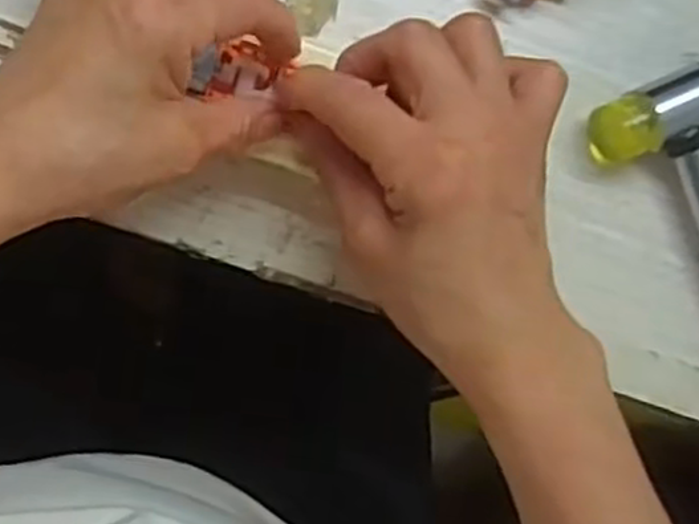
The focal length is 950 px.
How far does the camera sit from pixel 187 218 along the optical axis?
349mm

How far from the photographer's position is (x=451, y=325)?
29.5 cm

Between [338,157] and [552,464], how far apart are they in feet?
0.389

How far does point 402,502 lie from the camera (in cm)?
60.7

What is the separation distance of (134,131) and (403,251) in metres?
0.088

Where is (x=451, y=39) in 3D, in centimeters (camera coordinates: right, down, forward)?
(3.1, -7.1, 30.9)

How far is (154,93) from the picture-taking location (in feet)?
0.899

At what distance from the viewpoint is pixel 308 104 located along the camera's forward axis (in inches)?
12.19

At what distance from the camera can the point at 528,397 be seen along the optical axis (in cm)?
29.8

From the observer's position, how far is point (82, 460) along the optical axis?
0.429 metres

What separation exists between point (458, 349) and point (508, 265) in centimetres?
3.0

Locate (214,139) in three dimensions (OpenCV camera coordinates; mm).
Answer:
(-42, -38, 293)

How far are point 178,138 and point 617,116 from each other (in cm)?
18.0

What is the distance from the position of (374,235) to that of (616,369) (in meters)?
0.152

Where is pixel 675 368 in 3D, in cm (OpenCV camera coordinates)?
(13.1, 4.3, 40.2)

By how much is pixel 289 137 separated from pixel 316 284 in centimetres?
6.0

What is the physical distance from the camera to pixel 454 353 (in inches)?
11.74

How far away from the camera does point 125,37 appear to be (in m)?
0.260
